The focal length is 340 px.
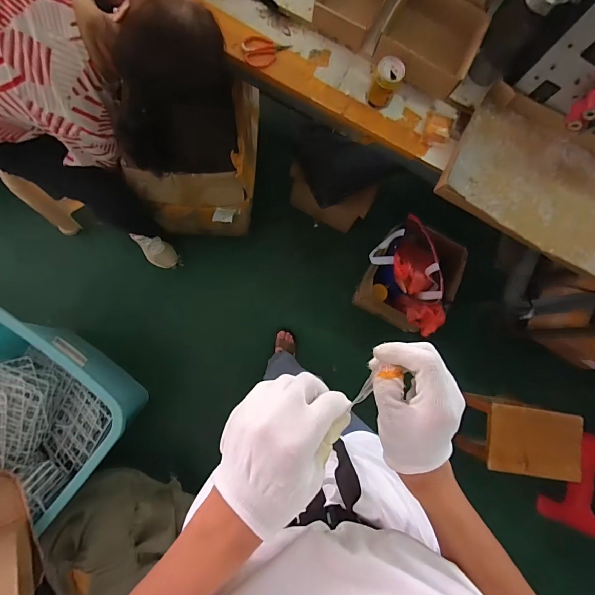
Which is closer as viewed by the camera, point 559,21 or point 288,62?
point 559,21

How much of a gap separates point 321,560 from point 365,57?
927mm

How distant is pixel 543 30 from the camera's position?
66.2cm

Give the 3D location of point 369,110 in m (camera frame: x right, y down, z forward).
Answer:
(0.162, -0.424, 0.781)

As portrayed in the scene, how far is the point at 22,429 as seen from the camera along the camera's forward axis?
955 mm

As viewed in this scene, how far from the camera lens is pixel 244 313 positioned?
132.7cm

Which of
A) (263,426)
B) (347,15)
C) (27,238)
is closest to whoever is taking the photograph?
(263,426)

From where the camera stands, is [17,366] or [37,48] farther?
[17,366]

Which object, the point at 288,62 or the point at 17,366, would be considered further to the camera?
the point at 17,366

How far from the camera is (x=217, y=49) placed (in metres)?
0.67

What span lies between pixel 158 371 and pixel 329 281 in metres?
0.76

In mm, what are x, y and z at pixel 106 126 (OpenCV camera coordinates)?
(-414, -370, 747)

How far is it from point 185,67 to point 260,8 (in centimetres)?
28.6

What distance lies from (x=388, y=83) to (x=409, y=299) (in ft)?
2.29

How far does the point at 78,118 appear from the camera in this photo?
2.312 feet

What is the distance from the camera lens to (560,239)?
78.0cm

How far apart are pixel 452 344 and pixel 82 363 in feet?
4.30

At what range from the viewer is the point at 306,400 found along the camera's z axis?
0.27 meters

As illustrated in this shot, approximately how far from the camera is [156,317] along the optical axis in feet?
4.51

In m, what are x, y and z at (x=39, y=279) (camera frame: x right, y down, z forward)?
(-1.007, -0.071, 1.341)

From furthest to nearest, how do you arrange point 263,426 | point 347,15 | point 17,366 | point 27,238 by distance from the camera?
point 27,238, point 17,366, point 347,15, point 263,426

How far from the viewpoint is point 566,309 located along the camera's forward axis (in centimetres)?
112.1

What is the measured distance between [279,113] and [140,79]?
72.4 cm
